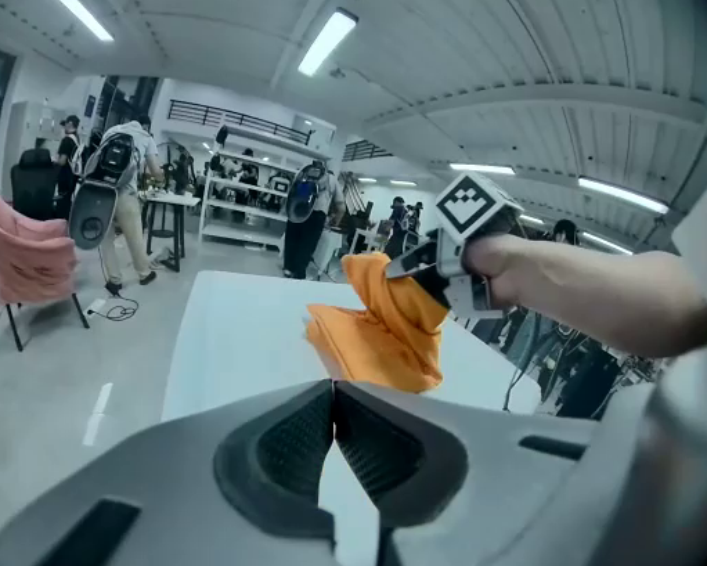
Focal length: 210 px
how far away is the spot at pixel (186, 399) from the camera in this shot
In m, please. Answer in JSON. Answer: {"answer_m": 0.178}
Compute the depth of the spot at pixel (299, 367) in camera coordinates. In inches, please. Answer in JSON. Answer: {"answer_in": 12.0}
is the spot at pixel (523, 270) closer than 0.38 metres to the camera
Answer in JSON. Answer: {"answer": true}
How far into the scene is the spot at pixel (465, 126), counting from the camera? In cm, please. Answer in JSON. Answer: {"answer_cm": 253.6}
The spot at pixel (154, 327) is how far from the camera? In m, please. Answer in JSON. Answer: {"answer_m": 1.034}
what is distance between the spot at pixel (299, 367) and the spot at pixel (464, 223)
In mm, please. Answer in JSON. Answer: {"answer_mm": 296}
